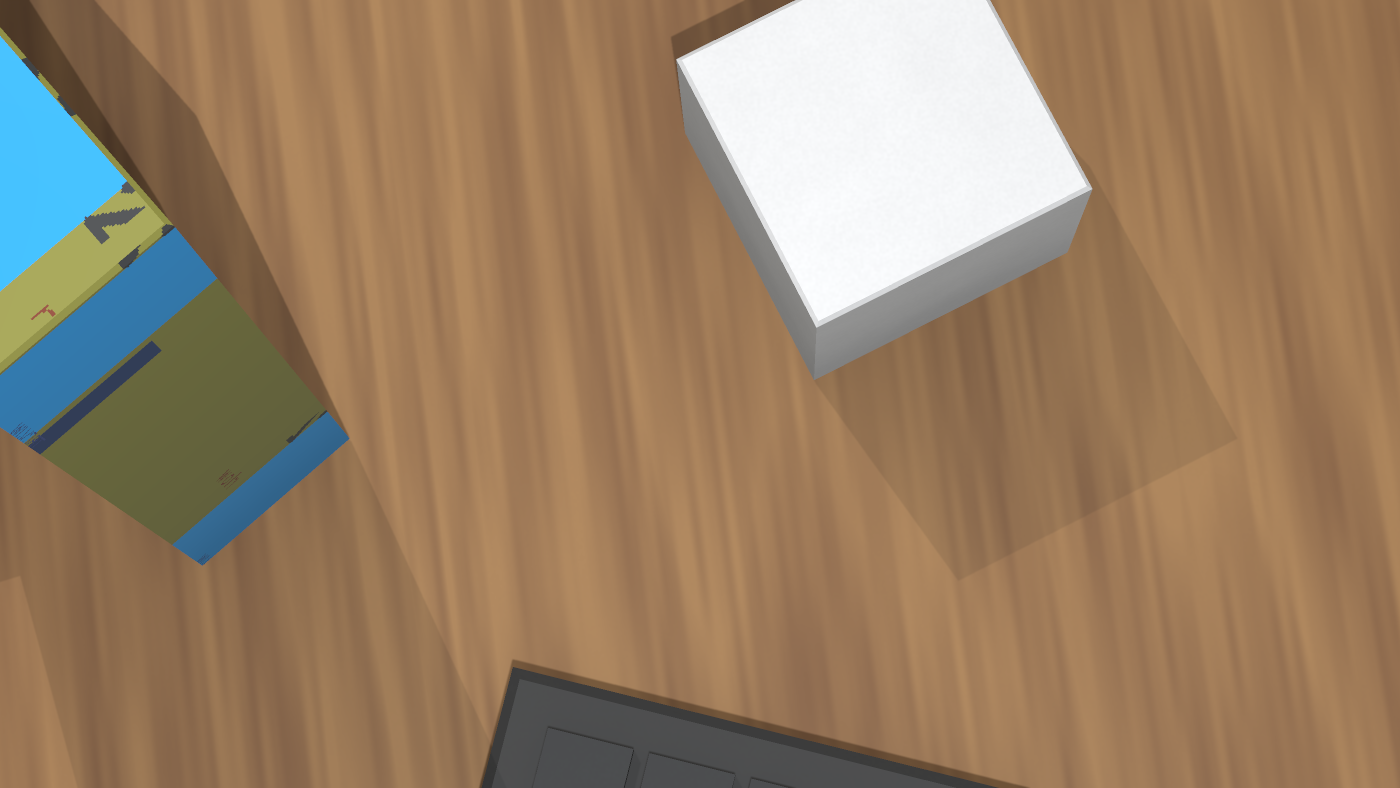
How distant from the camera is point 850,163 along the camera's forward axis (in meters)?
0.582

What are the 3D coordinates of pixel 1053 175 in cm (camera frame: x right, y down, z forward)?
(6.2, -3.8, 58.0)

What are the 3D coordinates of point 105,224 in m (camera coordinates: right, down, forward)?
(-0.080, -0.023, 0.448)

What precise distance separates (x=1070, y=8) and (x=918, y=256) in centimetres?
8.7

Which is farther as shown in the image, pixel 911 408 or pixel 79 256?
pixel 911 408

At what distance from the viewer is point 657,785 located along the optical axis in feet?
1.972

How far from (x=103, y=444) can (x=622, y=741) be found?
13.5 cm

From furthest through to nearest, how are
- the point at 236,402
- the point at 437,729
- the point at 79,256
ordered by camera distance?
the point at 437,729 > the point at 236,402 > the point at 79,256

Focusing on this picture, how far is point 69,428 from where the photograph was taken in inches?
19.29

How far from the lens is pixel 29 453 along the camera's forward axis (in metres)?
0.632

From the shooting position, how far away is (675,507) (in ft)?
2.056

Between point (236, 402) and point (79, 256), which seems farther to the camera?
point (236, 402)

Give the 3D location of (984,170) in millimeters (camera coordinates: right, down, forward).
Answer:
(50, -39, 581)

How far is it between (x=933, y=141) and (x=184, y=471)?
0.465 ft

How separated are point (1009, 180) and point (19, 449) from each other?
196 mm

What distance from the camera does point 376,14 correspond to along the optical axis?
0.645 metres

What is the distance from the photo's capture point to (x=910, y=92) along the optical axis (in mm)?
583

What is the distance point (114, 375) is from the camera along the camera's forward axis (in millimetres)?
485

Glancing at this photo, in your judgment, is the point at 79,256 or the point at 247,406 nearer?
the point at 79,256

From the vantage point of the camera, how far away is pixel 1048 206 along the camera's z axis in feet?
1.901

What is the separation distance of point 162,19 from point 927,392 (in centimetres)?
16.5

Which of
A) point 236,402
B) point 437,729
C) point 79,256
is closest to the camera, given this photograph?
point 79,256

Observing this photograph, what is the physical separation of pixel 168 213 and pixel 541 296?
0.074m
